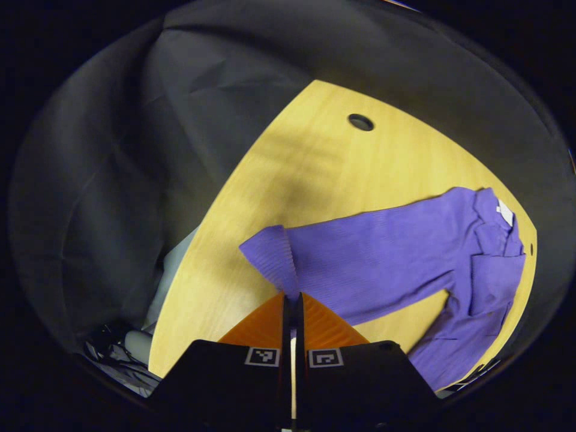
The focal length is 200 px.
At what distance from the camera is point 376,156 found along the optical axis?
28.1cm

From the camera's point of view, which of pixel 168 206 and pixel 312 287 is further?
pixel 168 206

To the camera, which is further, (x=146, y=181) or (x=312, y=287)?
(x=146, y=181)

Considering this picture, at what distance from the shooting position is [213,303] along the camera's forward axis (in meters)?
0.18

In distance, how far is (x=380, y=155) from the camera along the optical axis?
0.928 ft

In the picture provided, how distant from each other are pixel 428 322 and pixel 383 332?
86 mm

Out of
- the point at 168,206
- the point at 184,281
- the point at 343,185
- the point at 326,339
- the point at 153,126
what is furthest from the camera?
the point at 168,206

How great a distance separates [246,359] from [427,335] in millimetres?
280

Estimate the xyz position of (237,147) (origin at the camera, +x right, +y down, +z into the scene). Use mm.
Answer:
(-185, -287, 648)

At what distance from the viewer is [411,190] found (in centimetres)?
26.2

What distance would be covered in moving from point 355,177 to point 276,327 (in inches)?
9.54

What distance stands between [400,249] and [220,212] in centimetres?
24.1

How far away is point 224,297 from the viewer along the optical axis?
0.616ft

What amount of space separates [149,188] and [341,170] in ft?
2.16

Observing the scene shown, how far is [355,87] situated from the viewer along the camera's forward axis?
34.4 centimetres

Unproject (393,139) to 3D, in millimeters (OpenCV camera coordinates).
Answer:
(203, -169, 302)

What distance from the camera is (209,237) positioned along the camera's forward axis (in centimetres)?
21.4

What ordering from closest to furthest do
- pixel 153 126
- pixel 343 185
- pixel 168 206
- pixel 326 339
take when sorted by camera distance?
pixel 326 339, pixel 343 185, pixel 153 126, pixel 168 206

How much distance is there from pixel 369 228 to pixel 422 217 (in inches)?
4.00

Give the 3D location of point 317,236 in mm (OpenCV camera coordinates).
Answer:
(34, 26, 219)

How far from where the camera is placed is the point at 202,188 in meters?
0.80

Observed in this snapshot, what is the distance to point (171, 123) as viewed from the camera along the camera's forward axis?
478 mm
